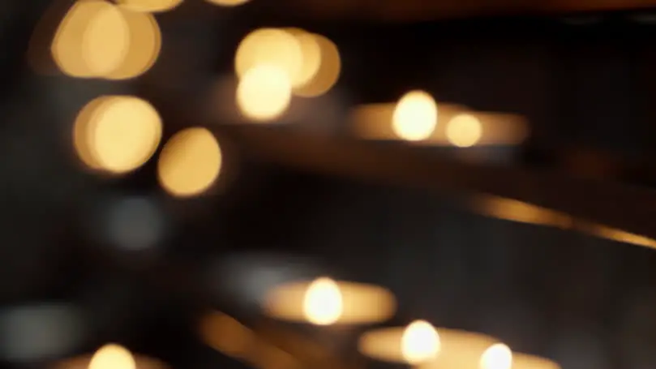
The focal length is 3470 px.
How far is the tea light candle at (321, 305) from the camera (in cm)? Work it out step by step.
Endpoints: (262, 301), (396, 301)
Physical size ≈ 3.9 cm
Size in the image = 396 - 262 = 134 px
Depth = focal length · physical size / size in the image = 3470 · 3.9 / 134 = 101.0 cm
